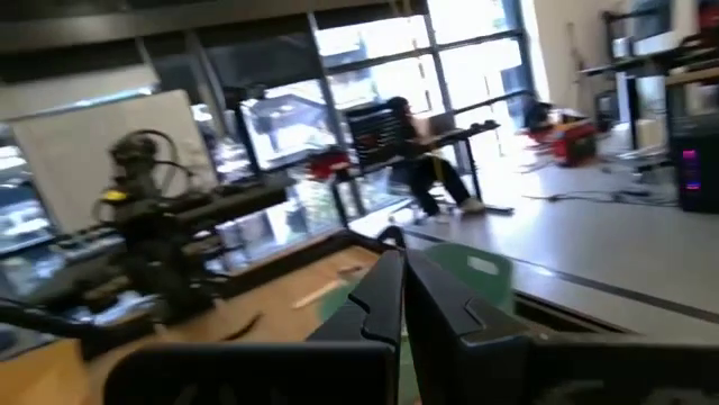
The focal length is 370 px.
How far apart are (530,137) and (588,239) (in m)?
2.80

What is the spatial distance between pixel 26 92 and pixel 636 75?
4.90 metres

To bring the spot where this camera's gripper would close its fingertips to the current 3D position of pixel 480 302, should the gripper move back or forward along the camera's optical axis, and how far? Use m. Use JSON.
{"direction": "back", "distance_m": 0.037}

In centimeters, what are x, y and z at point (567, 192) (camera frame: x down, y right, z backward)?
(-9.9, 187.1, -336.5)

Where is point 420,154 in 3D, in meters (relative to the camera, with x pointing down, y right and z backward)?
(-0.376, 0.421, -2.808)

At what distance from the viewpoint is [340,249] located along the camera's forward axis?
0.83 metres

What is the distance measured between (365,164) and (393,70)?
1.97 meters

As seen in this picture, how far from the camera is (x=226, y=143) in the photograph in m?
3.36

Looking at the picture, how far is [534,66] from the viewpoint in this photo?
470.0cm

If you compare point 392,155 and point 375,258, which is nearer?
point 375,258

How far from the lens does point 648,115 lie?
3.52m

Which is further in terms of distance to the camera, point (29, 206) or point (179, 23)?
point (179, 23)

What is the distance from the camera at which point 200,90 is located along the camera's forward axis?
3301 mm

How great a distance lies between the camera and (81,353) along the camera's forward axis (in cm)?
63.5

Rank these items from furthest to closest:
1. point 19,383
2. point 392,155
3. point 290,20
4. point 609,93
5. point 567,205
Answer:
point 609,93 → point 290,20 → point 567,205 → point 392,155 → point 19,383

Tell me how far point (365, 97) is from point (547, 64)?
2443mm

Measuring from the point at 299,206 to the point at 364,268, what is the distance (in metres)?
3.00

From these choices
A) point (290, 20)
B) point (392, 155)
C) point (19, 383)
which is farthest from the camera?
point (290, 20)

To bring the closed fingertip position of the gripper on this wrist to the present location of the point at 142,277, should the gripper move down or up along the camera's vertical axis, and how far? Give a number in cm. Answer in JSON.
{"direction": "down", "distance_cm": 7.5}

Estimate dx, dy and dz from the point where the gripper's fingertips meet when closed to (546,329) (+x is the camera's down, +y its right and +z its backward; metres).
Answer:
(0.117, 0.185, -0.283)

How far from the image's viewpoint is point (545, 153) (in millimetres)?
4693

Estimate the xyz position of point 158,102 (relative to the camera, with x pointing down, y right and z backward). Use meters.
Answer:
(-0.809, -1.666, -2.914)

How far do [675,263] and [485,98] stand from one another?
10.576 feet

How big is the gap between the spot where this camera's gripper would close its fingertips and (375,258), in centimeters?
62.4

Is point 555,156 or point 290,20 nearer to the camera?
point 290,20

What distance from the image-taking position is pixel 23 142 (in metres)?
2.55

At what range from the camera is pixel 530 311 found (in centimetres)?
41.2
